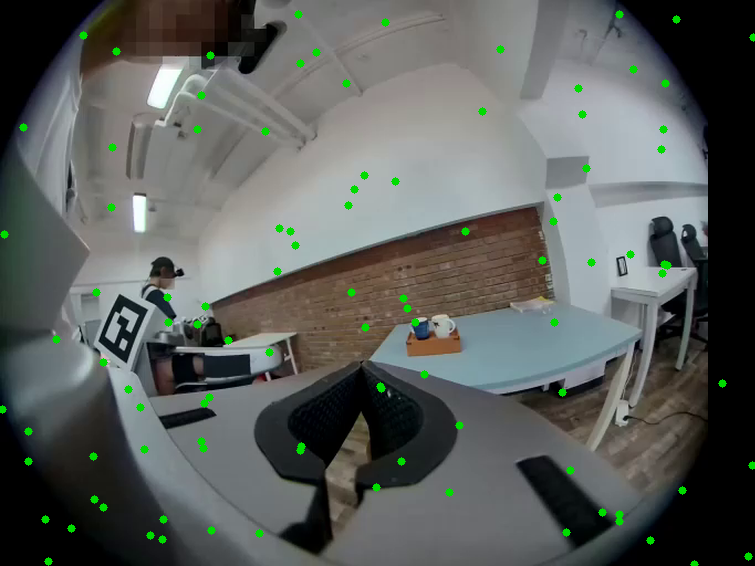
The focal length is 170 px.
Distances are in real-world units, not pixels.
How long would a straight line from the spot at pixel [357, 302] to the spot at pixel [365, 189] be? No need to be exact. 0.9 meters
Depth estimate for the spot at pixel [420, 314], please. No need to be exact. 1.2 meters
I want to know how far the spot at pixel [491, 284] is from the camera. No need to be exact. 1.0 meters
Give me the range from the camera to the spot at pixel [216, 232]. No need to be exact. 2.5 meters
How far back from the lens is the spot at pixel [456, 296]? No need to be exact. 1.1 meters
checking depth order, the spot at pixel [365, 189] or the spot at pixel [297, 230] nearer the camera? the spot at pixel [365, 189]
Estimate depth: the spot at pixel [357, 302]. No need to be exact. 1.4 meters
